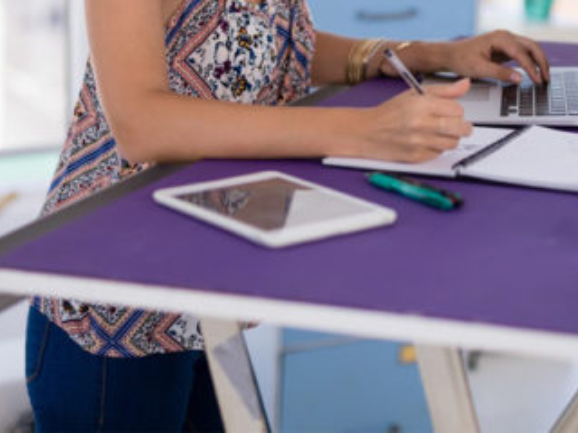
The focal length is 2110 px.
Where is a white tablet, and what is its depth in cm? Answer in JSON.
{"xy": [275, 208], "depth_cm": 184.7}
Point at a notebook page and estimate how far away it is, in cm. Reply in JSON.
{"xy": [436, 163], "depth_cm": 200.4}
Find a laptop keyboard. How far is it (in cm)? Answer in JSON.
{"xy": [550, 96], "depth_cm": 234.4}
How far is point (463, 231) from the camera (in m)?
1.818
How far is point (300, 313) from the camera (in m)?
1.658
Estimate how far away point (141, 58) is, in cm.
199.7
